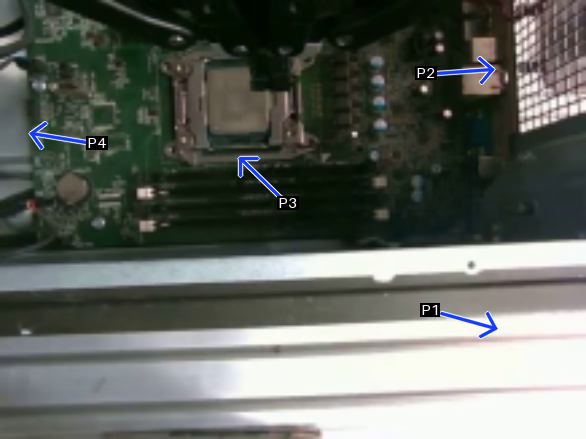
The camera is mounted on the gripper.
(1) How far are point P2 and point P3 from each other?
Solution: 16.2 cm
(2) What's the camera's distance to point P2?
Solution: 21.1 cm
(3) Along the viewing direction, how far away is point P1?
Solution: 26.7 cm
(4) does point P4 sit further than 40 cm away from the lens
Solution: no
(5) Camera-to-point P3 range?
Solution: 24.1 cm
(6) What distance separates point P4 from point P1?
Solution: 35.7 cm
